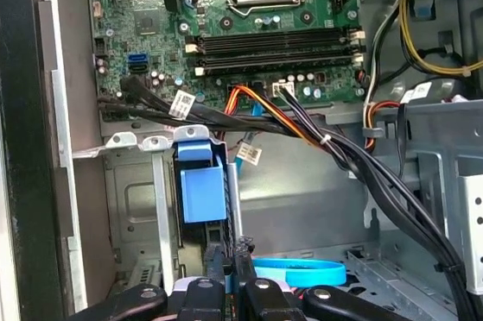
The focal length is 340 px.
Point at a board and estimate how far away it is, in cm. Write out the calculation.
Position in the image: (132, 22)
Endpoints: (92, 16), (356, 4)
Size in the image = sqrt((356 - 92)^2 + (16 - 4)^2) = 264 px
True size ≈ 24.3 cm
Distance = focal length * true size / size in the image = 340 * 24.3 / 264 = 31.3 cm
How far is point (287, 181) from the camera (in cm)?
33.1
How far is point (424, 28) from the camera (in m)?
0.333
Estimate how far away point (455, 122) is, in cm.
21.5
